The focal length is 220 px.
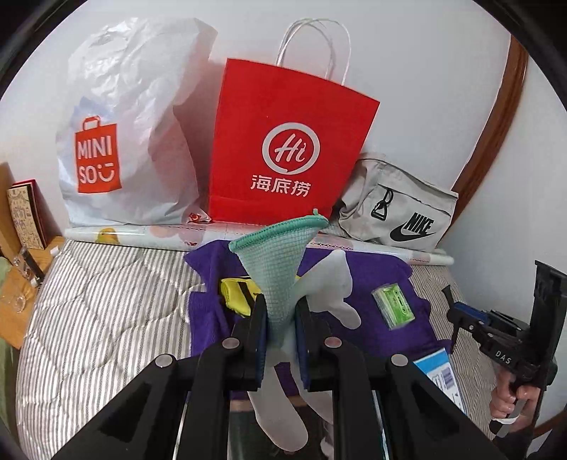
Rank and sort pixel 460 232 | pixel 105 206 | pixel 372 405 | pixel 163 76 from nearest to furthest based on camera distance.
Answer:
pixel 372 405 → pixel 163 76 → pixel 105 206 → pixel 460 232

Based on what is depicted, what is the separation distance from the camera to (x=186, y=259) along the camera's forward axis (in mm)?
279

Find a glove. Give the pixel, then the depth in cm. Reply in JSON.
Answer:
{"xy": [284, 283], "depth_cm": 10.2}

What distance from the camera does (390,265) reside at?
1.204 feet

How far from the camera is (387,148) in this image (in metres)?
0.428

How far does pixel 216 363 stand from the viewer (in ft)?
0.212

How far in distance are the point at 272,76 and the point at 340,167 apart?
0.180 meters

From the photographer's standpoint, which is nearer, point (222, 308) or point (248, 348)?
point (248, 348)

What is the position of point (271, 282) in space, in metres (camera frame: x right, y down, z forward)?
(-0.004, 0.017, 0.101)

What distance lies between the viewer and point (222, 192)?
34.0cm

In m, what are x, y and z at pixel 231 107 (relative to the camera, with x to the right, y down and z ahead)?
(-0.064, -0.181, 0.240)

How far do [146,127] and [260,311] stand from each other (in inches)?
9.46

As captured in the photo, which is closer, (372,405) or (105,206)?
(372,405)

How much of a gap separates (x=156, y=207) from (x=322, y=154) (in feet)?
0.850

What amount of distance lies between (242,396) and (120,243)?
0.900 ft

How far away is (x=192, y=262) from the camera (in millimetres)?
278

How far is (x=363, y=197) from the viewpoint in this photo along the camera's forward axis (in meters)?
0.392

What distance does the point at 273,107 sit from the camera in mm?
247
